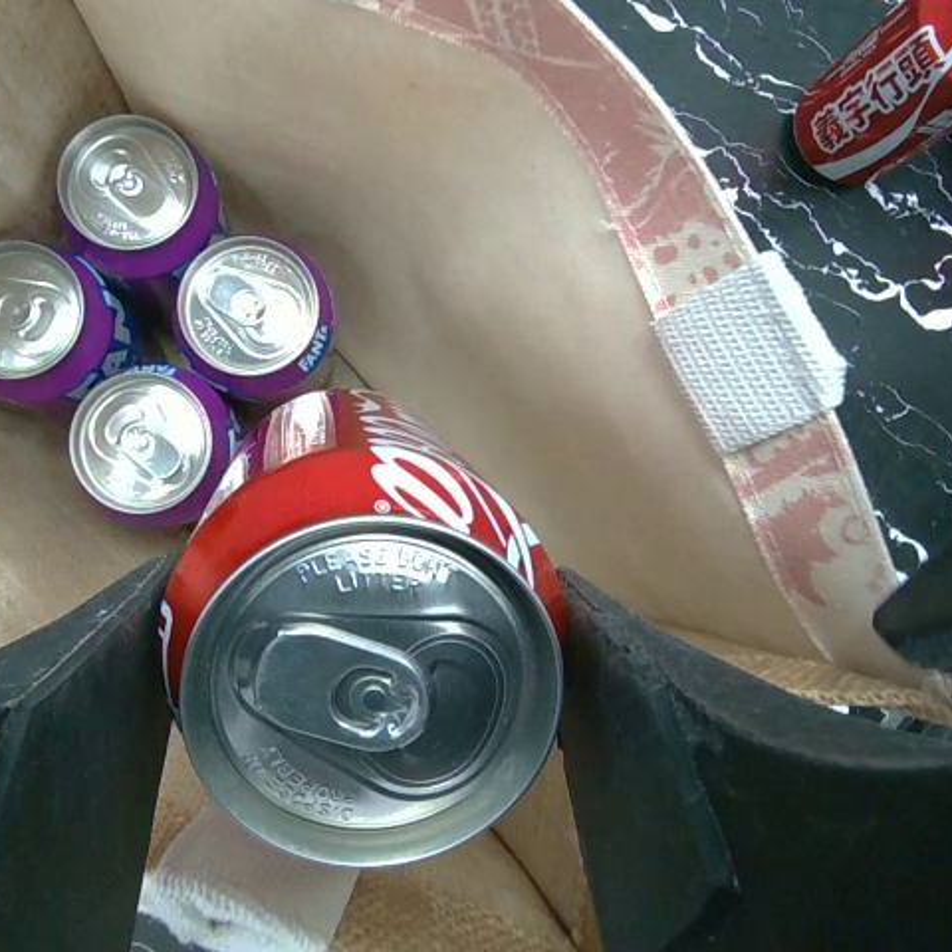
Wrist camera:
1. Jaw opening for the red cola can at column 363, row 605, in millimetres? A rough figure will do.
About 62 millimetres, judging by the image.
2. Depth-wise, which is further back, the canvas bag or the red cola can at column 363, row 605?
The canvas bag is more distant.
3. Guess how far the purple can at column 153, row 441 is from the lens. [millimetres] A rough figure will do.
Approximately 294 millimetres.
